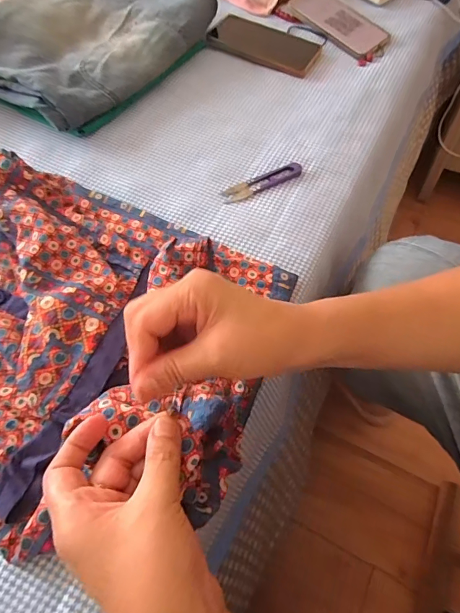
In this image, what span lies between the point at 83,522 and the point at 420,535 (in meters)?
0.704

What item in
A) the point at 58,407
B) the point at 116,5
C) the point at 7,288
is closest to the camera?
the point at 58,407

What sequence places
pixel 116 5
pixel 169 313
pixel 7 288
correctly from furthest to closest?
pixel 116 5 → pixel 7 288 → pixel 169 313

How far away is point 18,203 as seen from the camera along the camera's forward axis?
40.6cm

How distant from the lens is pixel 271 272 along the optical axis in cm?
39.1

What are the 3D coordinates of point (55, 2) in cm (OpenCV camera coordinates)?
(-24.5, -43.0, 54.5)

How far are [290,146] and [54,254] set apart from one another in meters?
0.305

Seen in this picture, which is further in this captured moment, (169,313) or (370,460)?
(370,460)

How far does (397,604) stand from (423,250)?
2.025 ft

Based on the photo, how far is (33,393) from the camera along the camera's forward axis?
1.065 ft

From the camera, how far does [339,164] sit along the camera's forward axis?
19.01 inches

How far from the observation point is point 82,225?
0.417 metres

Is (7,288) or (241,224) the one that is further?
(241,224)

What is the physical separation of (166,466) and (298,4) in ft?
2.317

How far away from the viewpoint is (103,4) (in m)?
0.558

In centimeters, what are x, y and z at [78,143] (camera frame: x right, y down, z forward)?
(-19.1, -20.8, 50.6)

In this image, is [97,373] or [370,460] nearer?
[97,373]

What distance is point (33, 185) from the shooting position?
1.389 feet

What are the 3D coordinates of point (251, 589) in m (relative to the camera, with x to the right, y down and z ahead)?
(0.027, 0.334, 0.525)

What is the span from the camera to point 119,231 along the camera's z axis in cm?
42.5

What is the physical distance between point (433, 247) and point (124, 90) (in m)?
0.419

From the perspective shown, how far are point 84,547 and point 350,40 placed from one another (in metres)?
0.695

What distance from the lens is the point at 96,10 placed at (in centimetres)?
55.3
